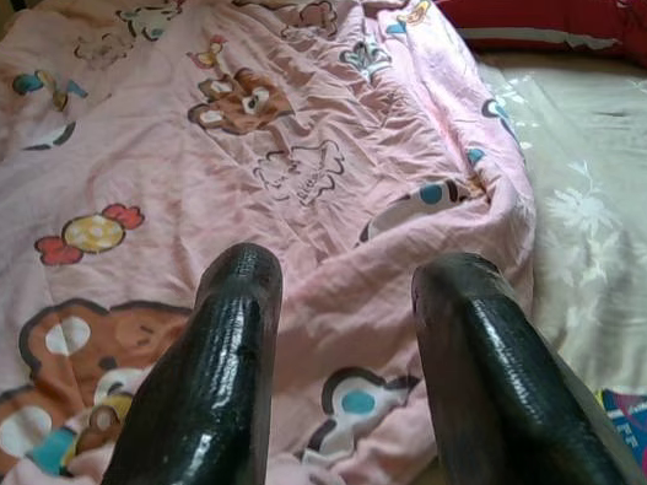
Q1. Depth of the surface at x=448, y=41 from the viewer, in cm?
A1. Approx. 93.6 centimeters.

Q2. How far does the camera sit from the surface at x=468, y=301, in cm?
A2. Approx. 7.4 centimeters.

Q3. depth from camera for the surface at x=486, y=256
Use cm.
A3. Approx. 48.0 centimeters.

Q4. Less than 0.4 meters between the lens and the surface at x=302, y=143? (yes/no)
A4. No.

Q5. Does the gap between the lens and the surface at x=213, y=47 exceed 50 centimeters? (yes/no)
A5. Yes.

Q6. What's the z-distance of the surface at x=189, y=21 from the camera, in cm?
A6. Approx. 106.3 centimeters.

